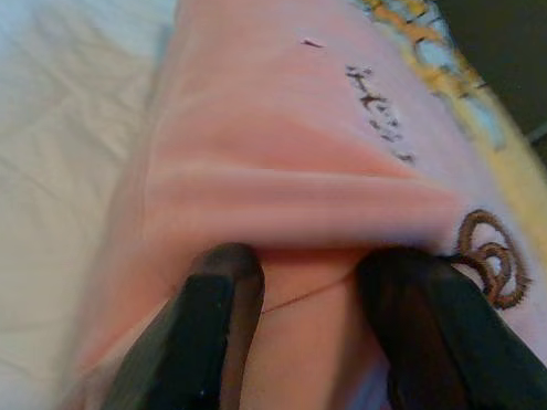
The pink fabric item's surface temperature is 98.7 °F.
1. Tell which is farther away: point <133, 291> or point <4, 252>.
point <4, 252>
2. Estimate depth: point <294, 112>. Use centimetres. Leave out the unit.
13.1
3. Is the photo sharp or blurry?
Somewhat blurry
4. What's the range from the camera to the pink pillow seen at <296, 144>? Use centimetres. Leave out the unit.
12.1
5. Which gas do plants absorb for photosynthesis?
Carbon dioxide
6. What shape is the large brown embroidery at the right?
Curly loops
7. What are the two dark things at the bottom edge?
They are the gripper's fingers.
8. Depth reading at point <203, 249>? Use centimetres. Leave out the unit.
10.4
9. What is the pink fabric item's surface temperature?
98.7 °F
